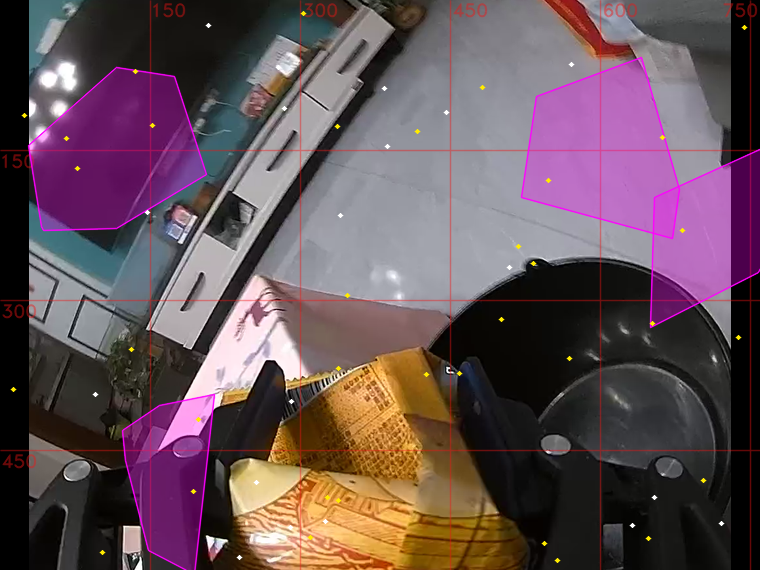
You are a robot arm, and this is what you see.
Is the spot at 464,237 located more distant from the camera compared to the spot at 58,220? no
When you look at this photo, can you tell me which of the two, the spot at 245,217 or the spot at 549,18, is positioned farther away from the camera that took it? the spot at 245,217
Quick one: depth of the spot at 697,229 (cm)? approx. 52 cm
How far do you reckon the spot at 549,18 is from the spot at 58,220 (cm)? approx. 251 cm
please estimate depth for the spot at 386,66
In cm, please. approx. 200 cm
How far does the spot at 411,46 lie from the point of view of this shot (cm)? approx. 193 cm
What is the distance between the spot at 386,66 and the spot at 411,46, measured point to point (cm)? approx. 18 cm
